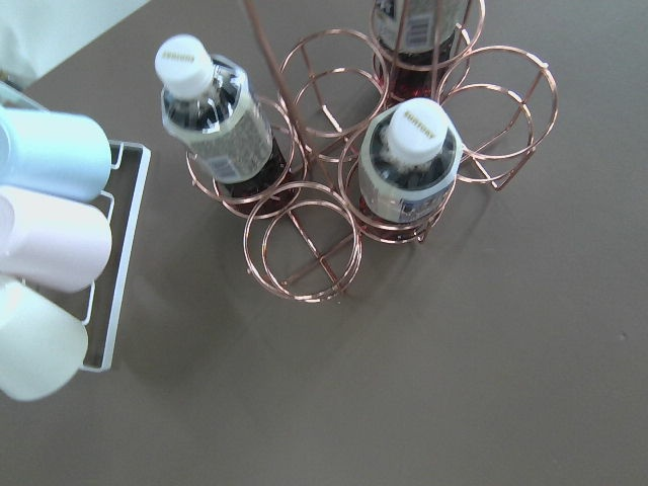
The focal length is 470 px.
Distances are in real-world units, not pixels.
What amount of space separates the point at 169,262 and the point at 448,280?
0.272 m

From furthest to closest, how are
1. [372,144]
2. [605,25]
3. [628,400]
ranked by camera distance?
1. [605,25]
2. [628,400]
3. [372,144]

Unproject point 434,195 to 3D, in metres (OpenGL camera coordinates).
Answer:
(0.070, 0.032, -0.299)

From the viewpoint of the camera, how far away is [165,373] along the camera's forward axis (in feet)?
1.496

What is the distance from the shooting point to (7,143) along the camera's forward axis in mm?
328

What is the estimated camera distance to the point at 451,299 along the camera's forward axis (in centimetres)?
43.5

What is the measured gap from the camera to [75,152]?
0.369 metres

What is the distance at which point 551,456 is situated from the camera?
40.6 cm

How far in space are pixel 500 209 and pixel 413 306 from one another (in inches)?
4.83

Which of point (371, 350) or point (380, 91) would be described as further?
point (380, 91)

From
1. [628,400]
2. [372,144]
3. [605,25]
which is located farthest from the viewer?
[605,25]

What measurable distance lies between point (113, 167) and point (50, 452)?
0.287m

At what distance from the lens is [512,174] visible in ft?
1.448

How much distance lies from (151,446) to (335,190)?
0.301 meters

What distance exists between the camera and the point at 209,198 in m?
0.476

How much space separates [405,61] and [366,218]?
0.471 feet

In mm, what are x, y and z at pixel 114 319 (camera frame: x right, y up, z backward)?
(-209, -73, -469)

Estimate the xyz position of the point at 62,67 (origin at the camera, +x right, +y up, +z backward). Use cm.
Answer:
(-28.8, 19.6, -51.6)

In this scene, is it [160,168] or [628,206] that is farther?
[160,168]

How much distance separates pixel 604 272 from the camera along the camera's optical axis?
1.388 ft

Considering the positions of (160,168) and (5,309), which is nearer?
(5,309)

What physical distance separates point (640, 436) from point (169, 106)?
461 millimetres

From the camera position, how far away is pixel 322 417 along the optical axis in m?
0.433
